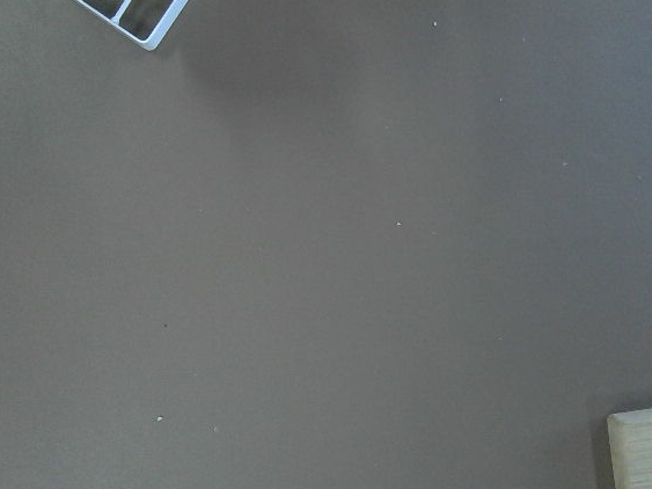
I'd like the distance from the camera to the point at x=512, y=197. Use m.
0.359
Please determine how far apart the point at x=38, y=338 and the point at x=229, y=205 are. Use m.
0.155
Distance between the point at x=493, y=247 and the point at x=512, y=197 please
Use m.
0.035
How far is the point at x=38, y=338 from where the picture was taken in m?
0.358
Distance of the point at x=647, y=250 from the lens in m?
0.360
